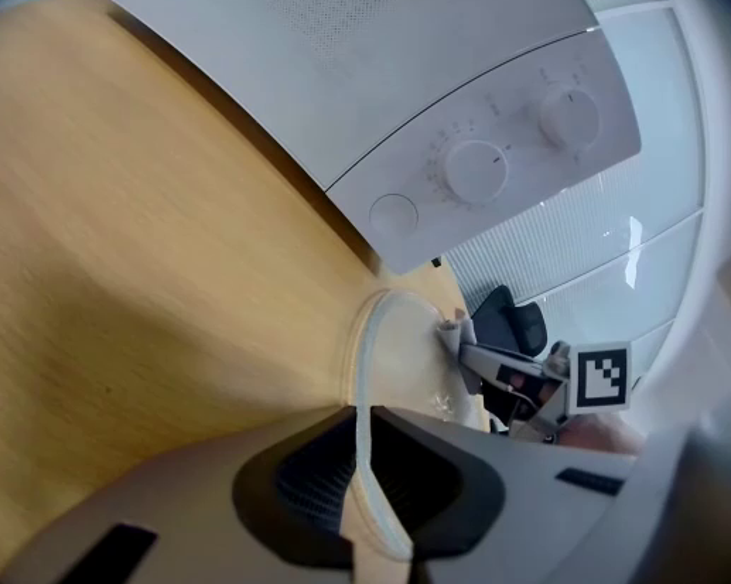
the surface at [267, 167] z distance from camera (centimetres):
14.1
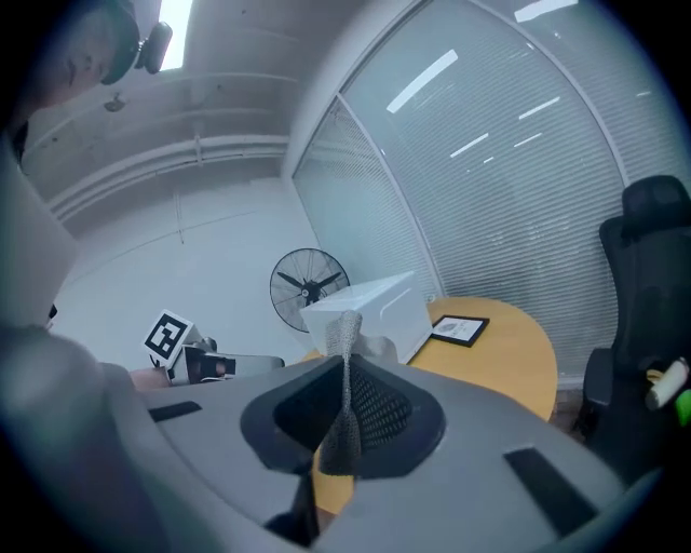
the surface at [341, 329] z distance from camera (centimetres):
11.5
